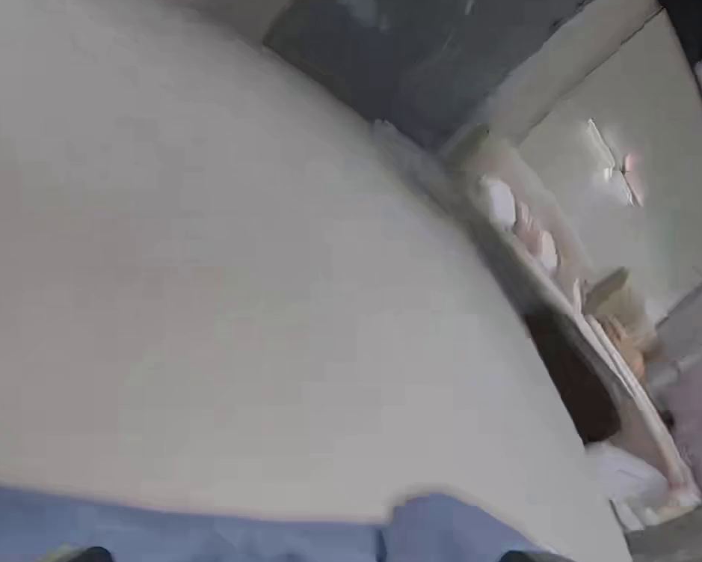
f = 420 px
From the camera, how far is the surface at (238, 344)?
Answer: 24.4 cm
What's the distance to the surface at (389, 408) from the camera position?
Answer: 31.1 cm
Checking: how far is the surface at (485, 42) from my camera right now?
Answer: 259.9 cm
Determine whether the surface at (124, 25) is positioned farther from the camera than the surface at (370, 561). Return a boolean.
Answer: True
